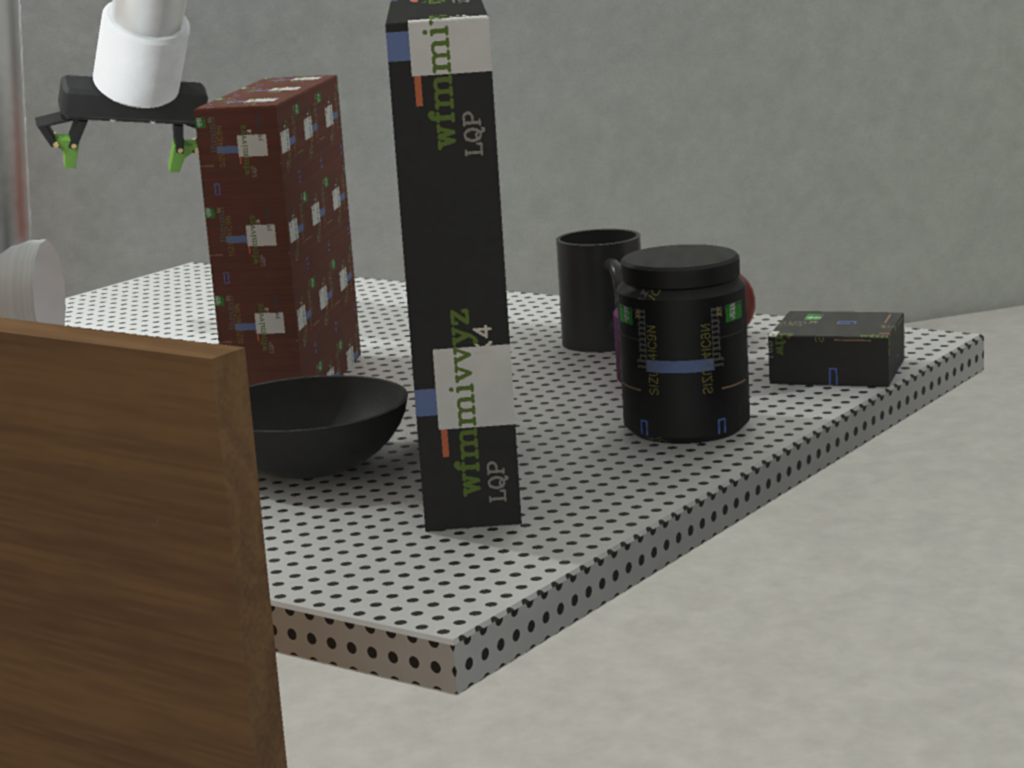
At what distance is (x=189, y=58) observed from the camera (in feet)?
14.90

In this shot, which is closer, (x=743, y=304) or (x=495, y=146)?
(x=495, y=146)

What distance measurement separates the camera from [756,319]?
1.59 meters

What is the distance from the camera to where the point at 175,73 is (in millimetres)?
1645

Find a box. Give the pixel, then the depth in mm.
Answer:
(836,348), 1379 mm

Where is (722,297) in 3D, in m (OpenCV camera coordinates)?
(0.132, -0.054, 1.253)

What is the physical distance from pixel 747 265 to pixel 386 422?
396.4 cm

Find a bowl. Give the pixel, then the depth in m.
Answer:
(322, 410), 1.331 m

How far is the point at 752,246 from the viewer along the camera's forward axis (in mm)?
5123

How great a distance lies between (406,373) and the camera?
1.50 meters

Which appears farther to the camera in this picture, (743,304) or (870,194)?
(870,194)

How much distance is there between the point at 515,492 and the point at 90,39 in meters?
3.55

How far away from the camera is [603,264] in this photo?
1501mm

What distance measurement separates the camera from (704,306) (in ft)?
4.10

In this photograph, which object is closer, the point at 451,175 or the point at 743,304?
the point at 451,175

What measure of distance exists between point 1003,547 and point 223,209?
2571mm

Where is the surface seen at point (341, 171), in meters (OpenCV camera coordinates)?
(-0.129, -0.161, 1.508)

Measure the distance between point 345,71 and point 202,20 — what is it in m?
0.35

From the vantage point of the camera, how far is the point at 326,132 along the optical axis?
4.812ft
